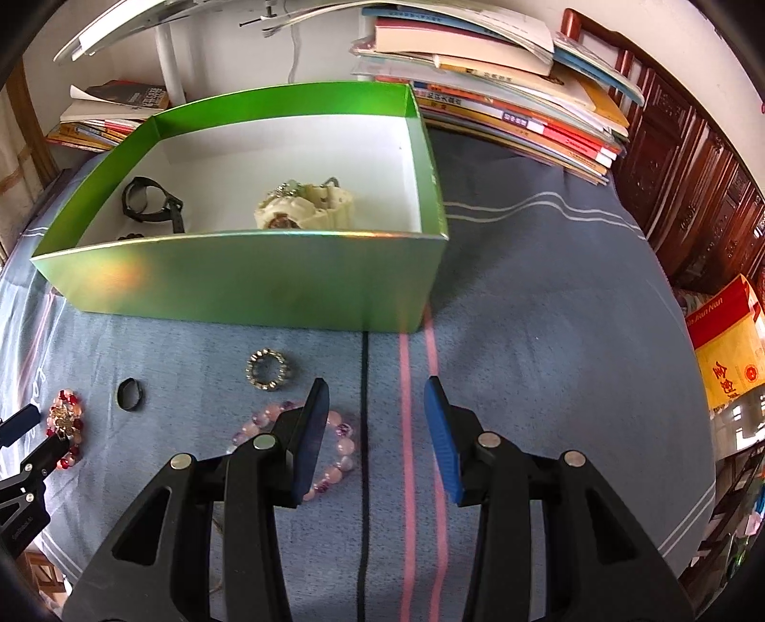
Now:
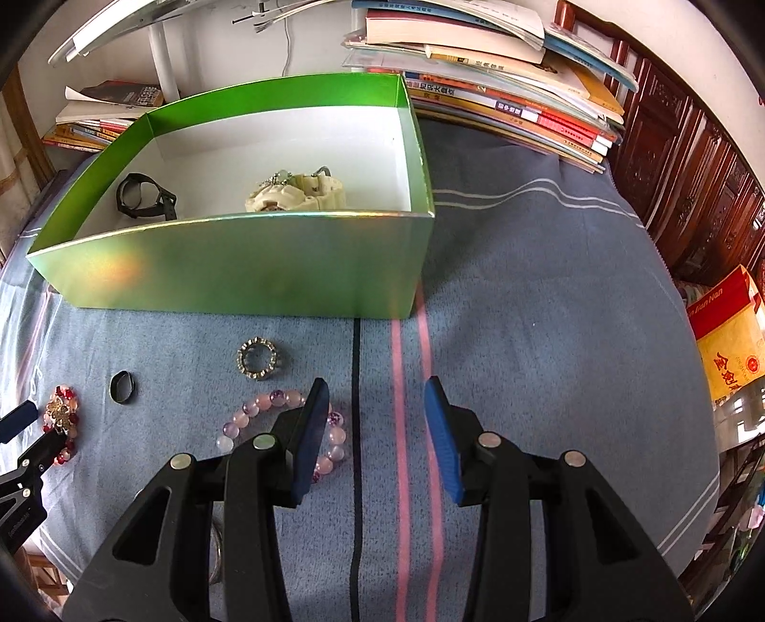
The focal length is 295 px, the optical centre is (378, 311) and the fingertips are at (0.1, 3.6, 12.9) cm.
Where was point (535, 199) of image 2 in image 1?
[540, 213]
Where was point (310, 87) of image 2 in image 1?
[318, 95]
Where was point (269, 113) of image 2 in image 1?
[277, 120]
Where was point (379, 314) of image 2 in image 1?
[387, 327]
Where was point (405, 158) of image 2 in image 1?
[414, 171]
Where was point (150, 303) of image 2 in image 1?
[157, 311]
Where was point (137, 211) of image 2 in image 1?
[143, 215]
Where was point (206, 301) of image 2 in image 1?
[215, 311]
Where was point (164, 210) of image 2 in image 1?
[170, 215]
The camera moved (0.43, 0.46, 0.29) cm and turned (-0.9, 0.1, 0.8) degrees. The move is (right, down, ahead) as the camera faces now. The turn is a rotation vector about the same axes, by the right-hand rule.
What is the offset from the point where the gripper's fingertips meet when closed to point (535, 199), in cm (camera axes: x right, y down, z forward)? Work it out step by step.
Same point in image 1: (540, 213)
Lens distortion: too large to triangulate
Depth by eye ≈ 20.7 cm
Right of the camera ≈ 13.0 cm
Down from the camera ≈ -9.3 cm
From the fingertips = (right, down, depth) - fingertips = (13.0, -9.3, 20.7) - (0.1, 3.6, 12.9) = (12.9, -12.9, 7.8) cm
If I closed now, would that point be between the fingertips? no
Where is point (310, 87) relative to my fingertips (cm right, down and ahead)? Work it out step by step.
Same point in image 1: (318, 95)
Lens distortion: too large to triangulate
Depth by eye ≈ 20.4 cm
Right of the camera ≈ -6.1 cm
Down from the camera ≈ -20.1 cm
From the fingertips = (right, down, depth) - fingertips = (-6.1, -20.1, 20.4) - (0.1, 3.6, 12.9) = (-6.2, -23.7, 7.5) cm
If I closed now, would that point be between the fingertips? no
